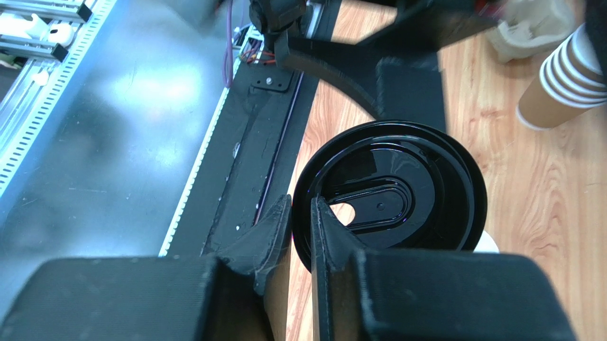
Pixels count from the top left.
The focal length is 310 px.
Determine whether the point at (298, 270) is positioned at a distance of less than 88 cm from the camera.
Yes
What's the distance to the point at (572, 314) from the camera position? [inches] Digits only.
14.8
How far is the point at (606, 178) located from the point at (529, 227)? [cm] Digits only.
13.1
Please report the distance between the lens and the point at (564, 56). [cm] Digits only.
34.2
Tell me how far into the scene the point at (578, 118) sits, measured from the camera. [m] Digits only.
0.459
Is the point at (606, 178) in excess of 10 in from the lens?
Yes
